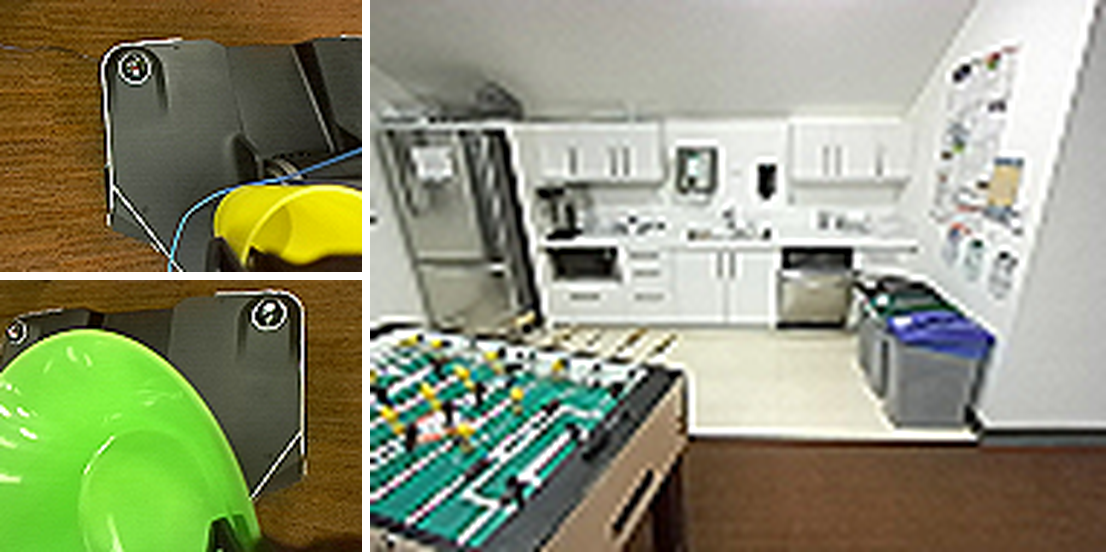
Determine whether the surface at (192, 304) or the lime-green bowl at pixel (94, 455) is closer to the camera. The lime-green bowl at pixel (94, 455)
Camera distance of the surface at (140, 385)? Around 139 mm
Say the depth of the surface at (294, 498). Around 579 mm
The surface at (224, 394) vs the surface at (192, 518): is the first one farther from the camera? Yes
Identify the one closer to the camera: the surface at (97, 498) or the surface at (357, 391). The surface at (97, 498)
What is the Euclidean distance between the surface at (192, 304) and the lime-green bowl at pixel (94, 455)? Around 392 mm
